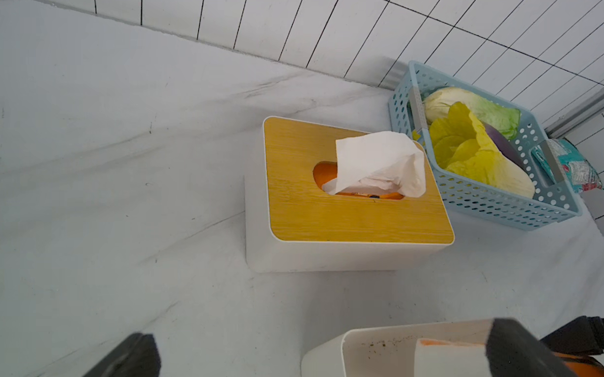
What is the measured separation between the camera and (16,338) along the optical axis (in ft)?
0.86

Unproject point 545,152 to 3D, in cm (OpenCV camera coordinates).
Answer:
(42.4, -6.0, 57.2)

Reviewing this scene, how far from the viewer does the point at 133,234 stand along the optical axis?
0.33 m

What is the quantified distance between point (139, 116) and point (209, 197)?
0.410 feet

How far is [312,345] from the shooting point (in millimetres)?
351

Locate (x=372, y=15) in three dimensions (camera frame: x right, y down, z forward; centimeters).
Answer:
(11.3, -26.0, 50.8)

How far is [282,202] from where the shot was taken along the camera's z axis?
299mm

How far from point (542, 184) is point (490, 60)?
23.5 cm

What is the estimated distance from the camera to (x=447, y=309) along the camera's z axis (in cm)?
43.8

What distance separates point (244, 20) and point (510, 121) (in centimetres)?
46.2

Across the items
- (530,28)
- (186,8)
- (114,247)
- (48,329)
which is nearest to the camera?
(48,329)

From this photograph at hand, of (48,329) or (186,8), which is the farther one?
(186,8)

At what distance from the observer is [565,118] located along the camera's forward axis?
80.0 cm

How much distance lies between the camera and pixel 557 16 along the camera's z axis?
548 mm

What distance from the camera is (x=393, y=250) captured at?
0.35 meters

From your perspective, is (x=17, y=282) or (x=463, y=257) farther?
(x=463, y=257)

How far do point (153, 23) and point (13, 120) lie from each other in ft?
0.74

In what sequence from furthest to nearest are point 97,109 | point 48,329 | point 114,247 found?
1. point 97,109
2. point 114,247
3. point 48,329

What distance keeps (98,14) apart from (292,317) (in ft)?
1.50

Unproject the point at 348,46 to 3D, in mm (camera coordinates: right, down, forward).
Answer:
(82, -230, 553)

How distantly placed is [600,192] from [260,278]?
802mm

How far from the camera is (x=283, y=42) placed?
1.731 ft
